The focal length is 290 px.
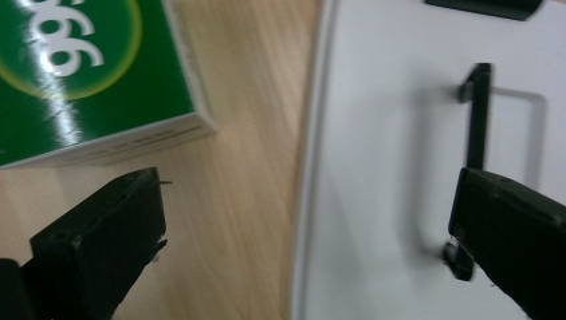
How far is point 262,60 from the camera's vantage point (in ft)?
0.62

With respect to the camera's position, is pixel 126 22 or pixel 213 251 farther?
pixel 213 251

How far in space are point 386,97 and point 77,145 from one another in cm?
15.4

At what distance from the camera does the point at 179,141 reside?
0.557 ft

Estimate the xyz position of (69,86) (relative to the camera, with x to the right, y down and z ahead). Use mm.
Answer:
(-77, -27, 104)

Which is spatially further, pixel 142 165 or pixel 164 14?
pixel 142 165

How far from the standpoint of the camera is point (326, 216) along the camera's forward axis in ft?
0.55

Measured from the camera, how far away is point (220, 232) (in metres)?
0.18

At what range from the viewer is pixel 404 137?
0.17 metres

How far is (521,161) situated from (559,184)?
0.03 metres

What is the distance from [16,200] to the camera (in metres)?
0.17

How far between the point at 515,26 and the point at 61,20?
0.24m

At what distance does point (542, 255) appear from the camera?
0.06 metres

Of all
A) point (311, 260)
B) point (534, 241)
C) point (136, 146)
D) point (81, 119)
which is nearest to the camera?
point (534, 241)

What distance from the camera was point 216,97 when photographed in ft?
0.60

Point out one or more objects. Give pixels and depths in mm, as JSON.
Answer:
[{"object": "green cardboard box", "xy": [85, 74], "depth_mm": 105}]

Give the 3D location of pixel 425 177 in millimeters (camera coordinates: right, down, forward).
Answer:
(85, 10, 173)

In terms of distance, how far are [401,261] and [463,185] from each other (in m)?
0.10
